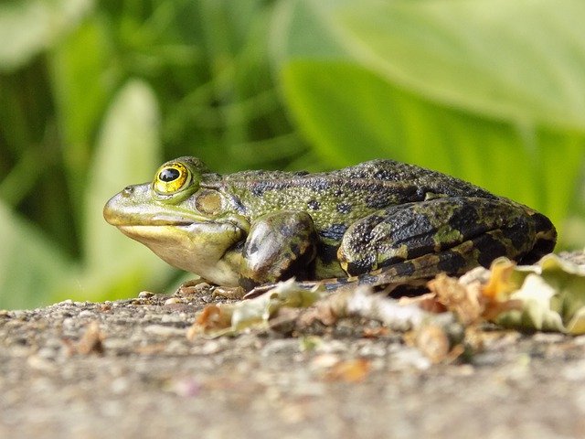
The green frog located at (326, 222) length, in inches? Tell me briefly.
I make the green frog located at (326, 222) about 3.3 inches.
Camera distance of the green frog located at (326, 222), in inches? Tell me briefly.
Estimated at 10.9 inches.
